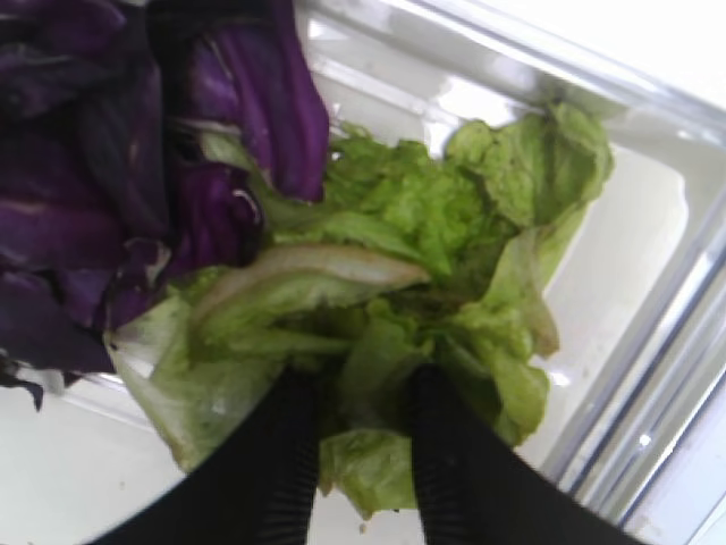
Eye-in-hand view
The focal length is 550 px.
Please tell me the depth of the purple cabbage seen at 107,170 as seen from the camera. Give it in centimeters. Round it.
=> 11 cm
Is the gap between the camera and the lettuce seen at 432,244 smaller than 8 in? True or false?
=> true
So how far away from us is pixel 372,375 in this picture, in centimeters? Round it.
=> 11 cm
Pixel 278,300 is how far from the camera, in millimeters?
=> 115 mm
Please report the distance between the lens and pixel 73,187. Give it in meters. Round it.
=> 0.11 m
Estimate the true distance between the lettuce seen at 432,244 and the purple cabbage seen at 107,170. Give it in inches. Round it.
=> 3 in
